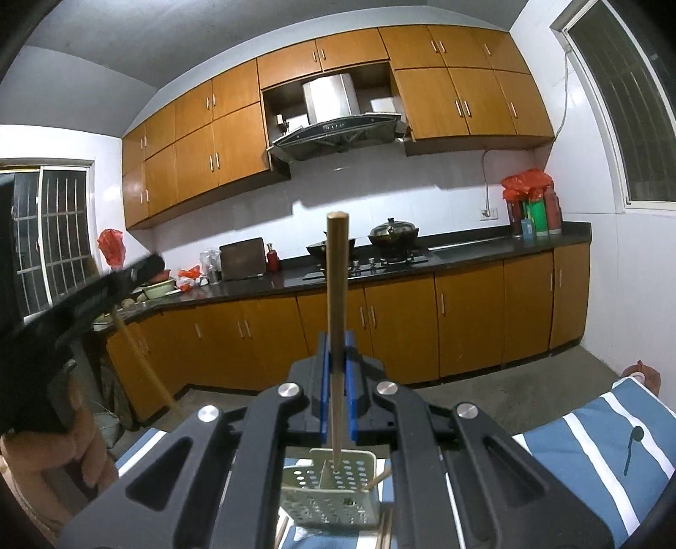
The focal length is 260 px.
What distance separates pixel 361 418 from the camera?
67 millimetres

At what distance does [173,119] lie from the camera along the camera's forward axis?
1.56 m

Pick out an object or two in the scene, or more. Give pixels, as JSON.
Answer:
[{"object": "blue-and-white striped counter", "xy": [592, 439]}]

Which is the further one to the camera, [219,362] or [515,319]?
[219,362]

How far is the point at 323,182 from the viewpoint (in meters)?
1.86

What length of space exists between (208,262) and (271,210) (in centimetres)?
70.0

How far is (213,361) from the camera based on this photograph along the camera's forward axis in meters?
1.66

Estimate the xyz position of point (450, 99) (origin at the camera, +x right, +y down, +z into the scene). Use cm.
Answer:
(72.4, -111.9, 125.4)

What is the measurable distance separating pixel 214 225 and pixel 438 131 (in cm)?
190.7

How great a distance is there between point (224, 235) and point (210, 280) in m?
0.41

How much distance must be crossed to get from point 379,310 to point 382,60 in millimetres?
1624

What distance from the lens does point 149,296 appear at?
1932 millimetres

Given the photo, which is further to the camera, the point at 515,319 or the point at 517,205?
the point at 517,205

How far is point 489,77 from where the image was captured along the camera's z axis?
1.15m

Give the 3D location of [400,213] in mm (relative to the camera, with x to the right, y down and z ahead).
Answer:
(465, -452, 1810)

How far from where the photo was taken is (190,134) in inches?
61.72

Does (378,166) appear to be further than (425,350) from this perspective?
Yes

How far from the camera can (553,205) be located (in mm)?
1326
